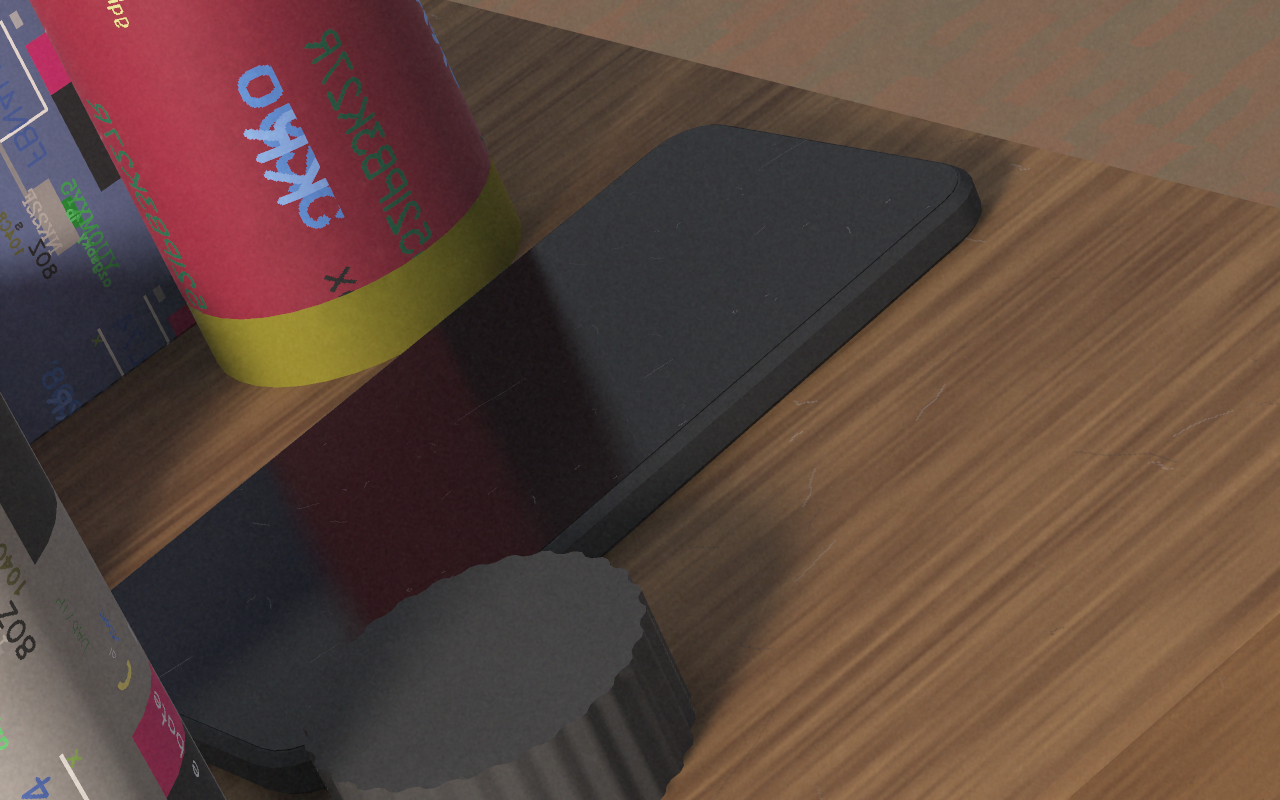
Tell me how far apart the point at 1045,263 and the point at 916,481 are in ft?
0.185

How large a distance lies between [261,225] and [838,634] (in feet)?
0.508

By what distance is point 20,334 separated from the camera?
0.686 m

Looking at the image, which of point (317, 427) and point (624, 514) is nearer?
point (624, 514)

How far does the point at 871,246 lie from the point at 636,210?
0.057 m

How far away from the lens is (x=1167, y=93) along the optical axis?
79.14 inches

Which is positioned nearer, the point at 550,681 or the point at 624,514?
the point at 550,681

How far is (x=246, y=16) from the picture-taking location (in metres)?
0.635

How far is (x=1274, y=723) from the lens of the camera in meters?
0.521

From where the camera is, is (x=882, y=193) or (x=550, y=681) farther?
(x=882, y=193)

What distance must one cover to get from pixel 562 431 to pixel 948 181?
0.256 ft

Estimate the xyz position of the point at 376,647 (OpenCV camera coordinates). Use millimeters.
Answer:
(-38, 36, 553)

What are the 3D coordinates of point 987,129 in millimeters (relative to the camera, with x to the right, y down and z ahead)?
(187, -145, 2052)

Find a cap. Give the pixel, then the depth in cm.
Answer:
(506,691), 53.1 cm

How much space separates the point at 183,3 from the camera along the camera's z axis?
0.632 meters

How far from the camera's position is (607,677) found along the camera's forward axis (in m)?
0.524

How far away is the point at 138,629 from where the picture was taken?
607mm

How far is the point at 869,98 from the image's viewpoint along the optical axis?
2133 millimetres
